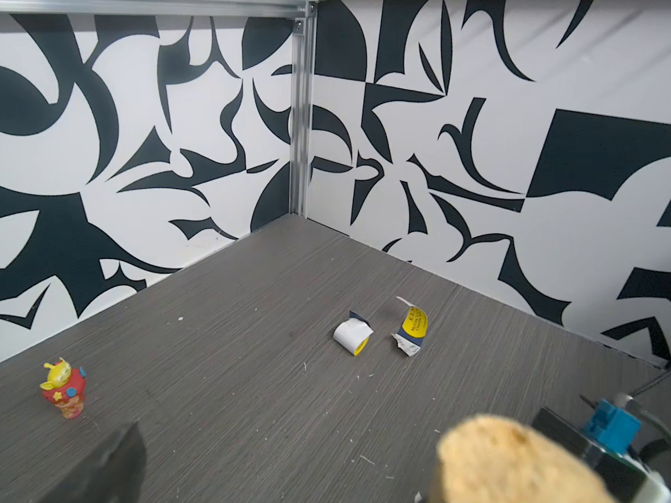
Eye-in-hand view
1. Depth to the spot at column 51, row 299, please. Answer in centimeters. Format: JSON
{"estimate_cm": 48.7}
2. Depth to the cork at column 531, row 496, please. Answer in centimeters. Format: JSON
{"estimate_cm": 7.8}
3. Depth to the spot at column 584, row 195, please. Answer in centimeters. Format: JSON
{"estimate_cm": 60.8}
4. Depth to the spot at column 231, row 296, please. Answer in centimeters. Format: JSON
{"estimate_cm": 61.2}
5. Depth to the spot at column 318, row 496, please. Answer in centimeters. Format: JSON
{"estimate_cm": 37.2}
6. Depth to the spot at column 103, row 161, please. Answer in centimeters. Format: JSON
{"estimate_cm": 49.3}
